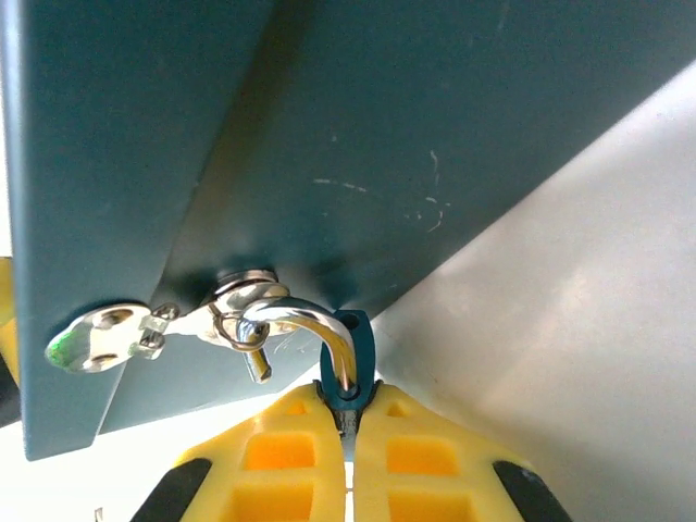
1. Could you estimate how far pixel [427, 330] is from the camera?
The camera is 9.6 centimetres from pixel [427, 330].
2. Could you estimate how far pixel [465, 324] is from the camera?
The camera is 8.8 centimetres from pixel [465, 324].
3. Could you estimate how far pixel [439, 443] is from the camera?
The camera is 7.1 centimetres from pixel [439, 443].
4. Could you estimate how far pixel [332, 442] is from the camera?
The camera is 7.0 centimetres from pixel [332, 442].
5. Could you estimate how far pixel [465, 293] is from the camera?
The camera is 8.8 centimetres from pixel [465, 293].
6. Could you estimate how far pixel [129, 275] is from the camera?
The camera is 6.3 centimetres from pixel [129, 275].
